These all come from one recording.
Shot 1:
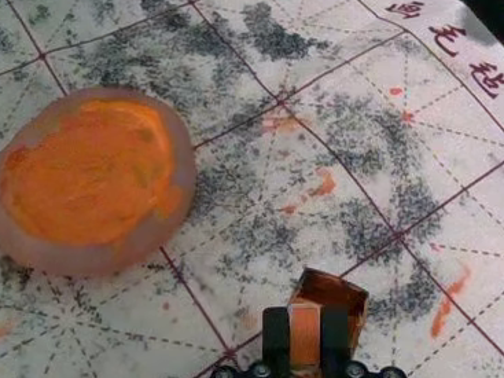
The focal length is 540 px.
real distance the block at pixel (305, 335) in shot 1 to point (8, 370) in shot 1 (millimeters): 138
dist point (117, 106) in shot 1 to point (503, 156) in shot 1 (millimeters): 210
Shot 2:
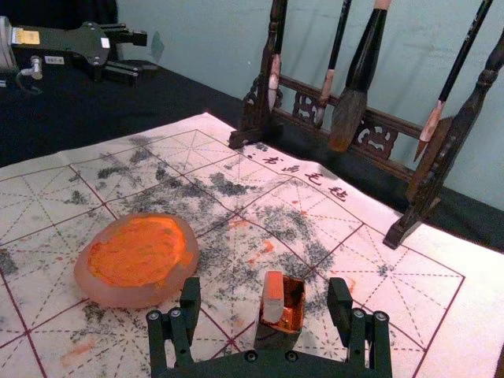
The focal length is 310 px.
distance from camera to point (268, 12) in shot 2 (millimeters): 530
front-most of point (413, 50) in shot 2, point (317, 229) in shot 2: point (317, 229) in shot 2
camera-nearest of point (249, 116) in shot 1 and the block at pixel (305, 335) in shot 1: block at pixel (305, 335) in shot 1
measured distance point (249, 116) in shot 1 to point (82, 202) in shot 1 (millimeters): 102
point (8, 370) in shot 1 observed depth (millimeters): 227
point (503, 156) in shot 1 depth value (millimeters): 293
